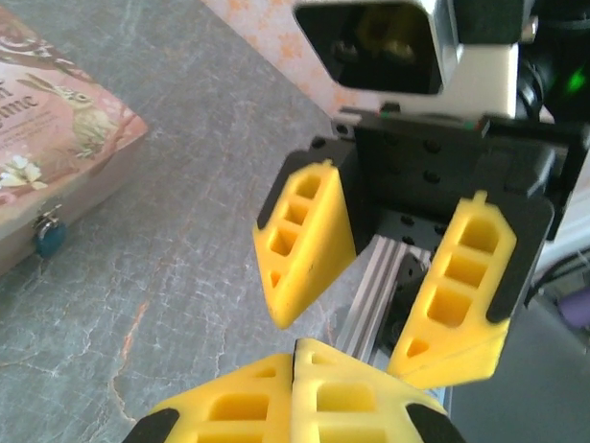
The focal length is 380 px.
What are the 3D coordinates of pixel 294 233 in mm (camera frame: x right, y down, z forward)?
(0, 5, 144)

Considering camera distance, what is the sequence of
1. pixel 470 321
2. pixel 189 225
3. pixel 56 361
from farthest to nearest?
1. pixel 189 225
2. pixel 56 361
3. pixel 470 321

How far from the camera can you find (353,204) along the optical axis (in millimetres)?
167

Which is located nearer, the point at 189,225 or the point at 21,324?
the point at 21,324

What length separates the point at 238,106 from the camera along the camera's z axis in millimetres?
595

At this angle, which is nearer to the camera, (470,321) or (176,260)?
(470,321)

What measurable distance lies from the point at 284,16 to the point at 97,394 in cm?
69.6

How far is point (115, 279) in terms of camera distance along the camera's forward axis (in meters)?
0.342

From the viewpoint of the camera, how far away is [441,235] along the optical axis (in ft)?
0.552

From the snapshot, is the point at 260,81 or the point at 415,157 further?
the point at 260,81

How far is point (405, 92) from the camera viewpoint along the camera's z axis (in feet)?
0.407

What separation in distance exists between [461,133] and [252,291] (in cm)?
32.1

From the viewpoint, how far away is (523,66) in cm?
17.6

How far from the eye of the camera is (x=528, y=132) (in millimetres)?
133

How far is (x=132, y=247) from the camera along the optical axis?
369 millimetres

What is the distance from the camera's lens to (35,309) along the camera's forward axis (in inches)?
11.58

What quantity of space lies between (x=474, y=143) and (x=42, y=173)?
28.3 centimetres

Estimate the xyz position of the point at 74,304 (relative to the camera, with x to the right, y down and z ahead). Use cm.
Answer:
(-18.6, 7.0, 31.2)

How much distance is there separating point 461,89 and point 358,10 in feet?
0.194

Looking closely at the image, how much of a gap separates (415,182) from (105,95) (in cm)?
30.7

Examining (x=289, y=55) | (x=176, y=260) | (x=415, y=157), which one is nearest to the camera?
(x=415, y=157)

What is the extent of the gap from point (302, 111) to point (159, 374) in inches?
20.49

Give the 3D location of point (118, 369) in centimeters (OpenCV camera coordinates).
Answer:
(-14.4, 12.1, 30.4)
